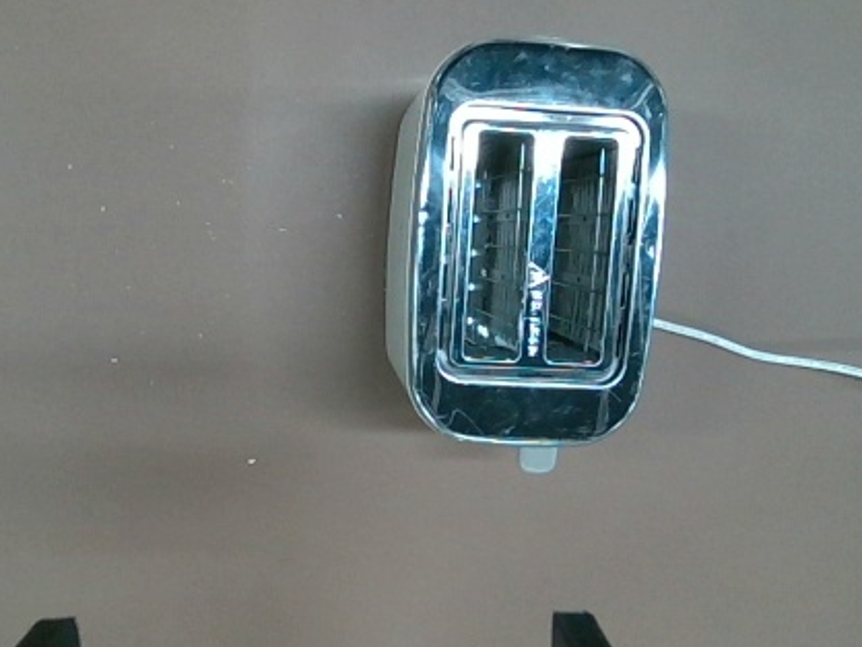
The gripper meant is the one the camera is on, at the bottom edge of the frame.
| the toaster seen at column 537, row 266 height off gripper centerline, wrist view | 7 cm up. |
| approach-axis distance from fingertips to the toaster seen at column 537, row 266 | 33 cm. |
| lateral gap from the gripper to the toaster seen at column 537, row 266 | 12 cm to the right. |
